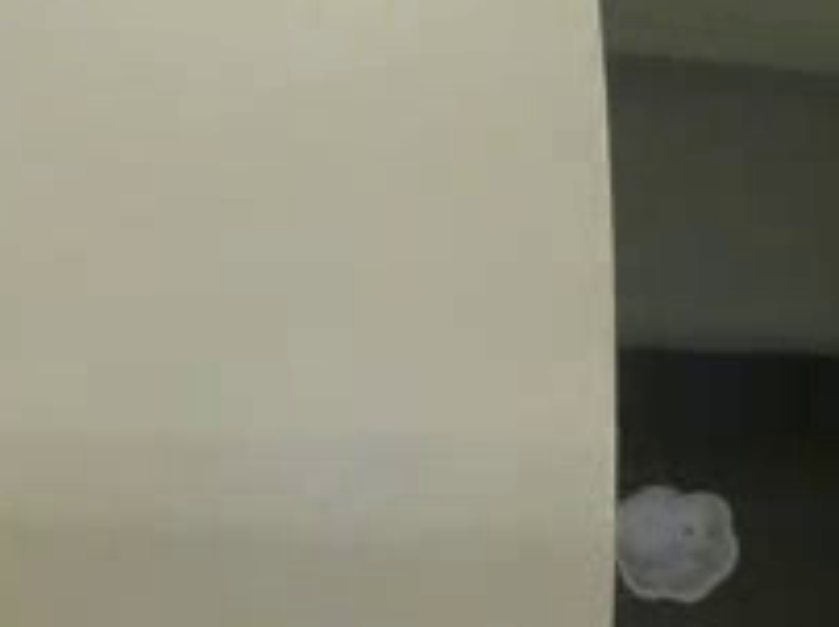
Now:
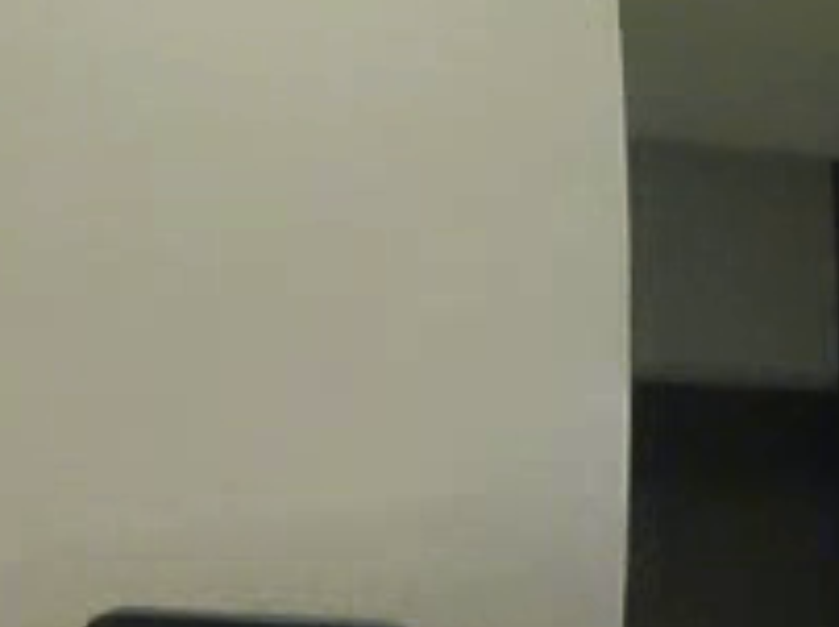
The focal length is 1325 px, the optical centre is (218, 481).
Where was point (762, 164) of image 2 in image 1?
out of view
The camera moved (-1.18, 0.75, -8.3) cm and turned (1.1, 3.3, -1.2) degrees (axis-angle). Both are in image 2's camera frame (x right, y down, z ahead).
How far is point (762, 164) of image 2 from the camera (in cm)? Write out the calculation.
Match in image 1: out of view, so can't triangulate
Depth ≈ 55.0 cm
